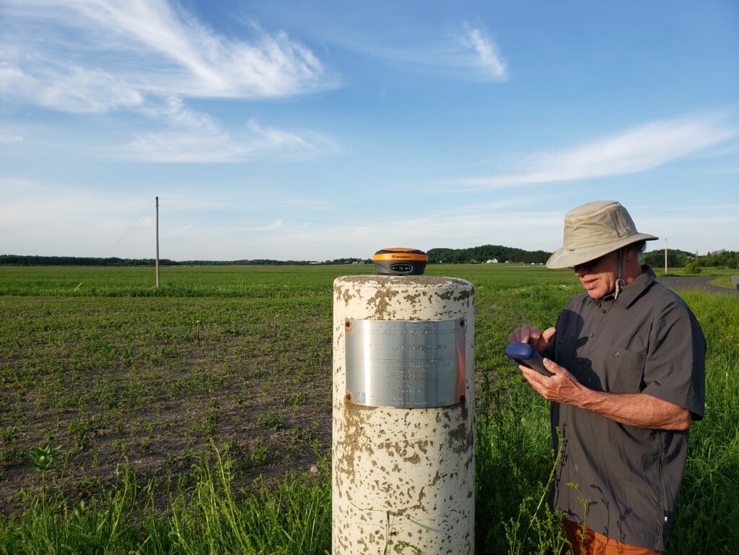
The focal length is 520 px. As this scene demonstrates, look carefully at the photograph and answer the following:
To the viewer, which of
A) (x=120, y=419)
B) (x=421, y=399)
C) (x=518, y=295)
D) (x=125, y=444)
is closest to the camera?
(x=421, y=399)

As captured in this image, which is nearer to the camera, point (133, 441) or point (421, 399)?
point (421, 399)

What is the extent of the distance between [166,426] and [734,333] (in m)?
10.8

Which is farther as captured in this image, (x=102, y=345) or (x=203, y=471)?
(x=102, y=345)

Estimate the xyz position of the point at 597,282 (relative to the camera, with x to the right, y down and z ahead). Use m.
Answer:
(1.01, 0.02, 2.31)

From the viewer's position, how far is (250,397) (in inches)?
304

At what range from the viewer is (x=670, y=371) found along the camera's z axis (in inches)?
78.9

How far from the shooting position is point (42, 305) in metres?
22.2

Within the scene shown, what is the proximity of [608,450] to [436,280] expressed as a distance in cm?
105

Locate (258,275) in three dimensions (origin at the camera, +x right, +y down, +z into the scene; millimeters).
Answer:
(-12709, -206, 59375)

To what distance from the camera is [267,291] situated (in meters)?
32.7

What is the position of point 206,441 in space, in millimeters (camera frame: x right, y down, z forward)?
(-1836, 1836, 5852)

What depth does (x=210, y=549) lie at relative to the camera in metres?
2.50

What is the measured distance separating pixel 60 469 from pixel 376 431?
449cm

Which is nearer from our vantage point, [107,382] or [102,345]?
[107,382]

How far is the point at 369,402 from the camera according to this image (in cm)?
201

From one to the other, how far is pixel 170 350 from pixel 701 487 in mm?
10251

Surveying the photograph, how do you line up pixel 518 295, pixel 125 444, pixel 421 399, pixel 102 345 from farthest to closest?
pixel 518 295, pixel 102 345, pixel 125 444, pixel 421 399

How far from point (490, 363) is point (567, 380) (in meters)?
8.09

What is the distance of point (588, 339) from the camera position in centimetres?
235

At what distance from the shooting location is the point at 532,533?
2.67 metres

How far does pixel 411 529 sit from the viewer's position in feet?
6.72

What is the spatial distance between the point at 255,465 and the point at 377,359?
374 cm
